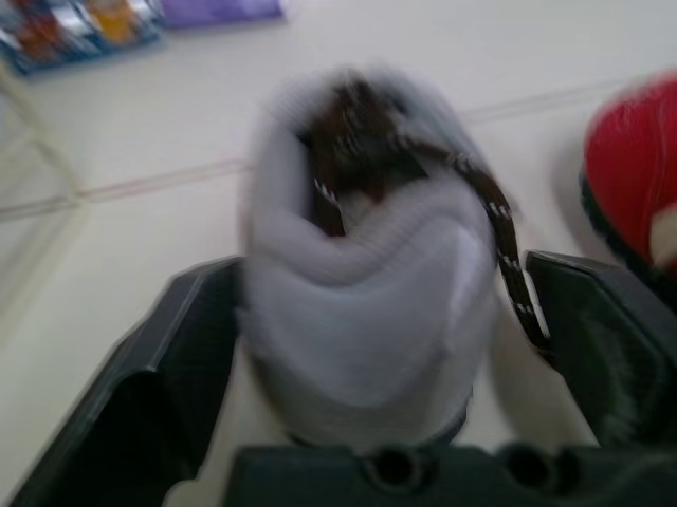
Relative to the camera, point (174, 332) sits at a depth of 6.5 centimeters.
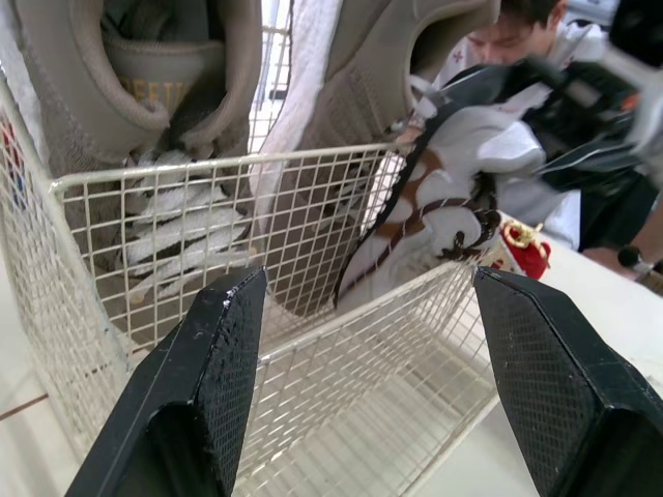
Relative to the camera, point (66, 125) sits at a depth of 13.1 centimeters.
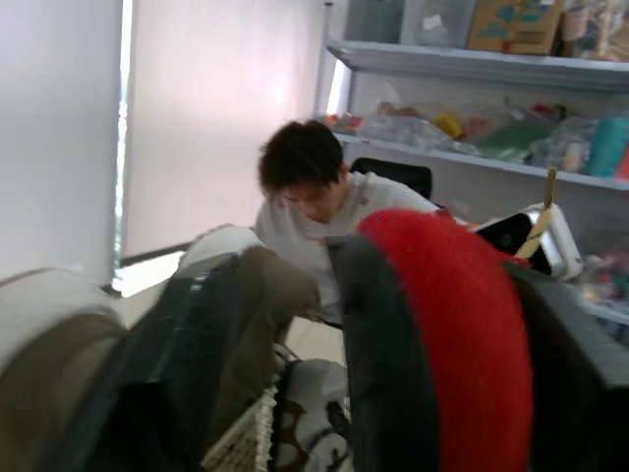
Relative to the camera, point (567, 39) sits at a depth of 133.7 centimeters.
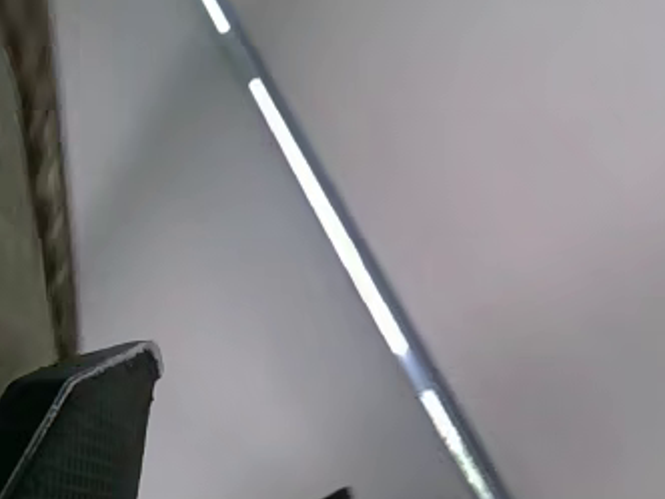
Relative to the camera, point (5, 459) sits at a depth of 6.9 centimeters.
